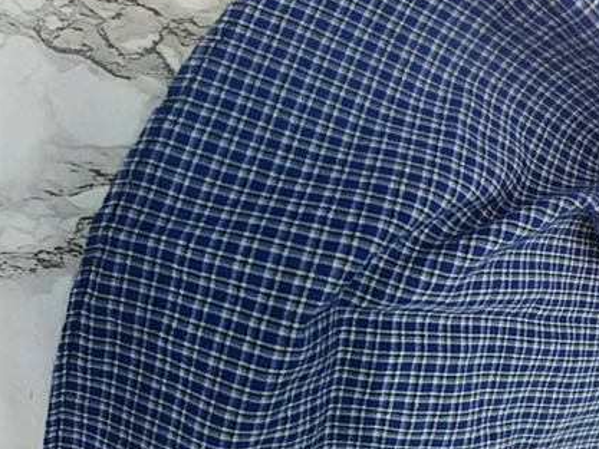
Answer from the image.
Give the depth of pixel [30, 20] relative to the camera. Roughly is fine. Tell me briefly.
13 centimetres, roughly.
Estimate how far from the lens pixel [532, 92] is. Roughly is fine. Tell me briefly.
Close to 16 centimetres.
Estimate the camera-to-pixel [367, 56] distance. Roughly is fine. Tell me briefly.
The depth is 15 centimetres.
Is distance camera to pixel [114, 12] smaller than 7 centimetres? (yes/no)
No
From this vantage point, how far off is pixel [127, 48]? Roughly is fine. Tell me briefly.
That's 14 centimetres.
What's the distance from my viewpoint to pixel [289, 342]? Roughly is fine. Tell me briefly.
That's 15 centimetres.
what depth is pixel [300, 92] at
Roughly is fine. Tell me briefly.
I'd say 15 centimetres.
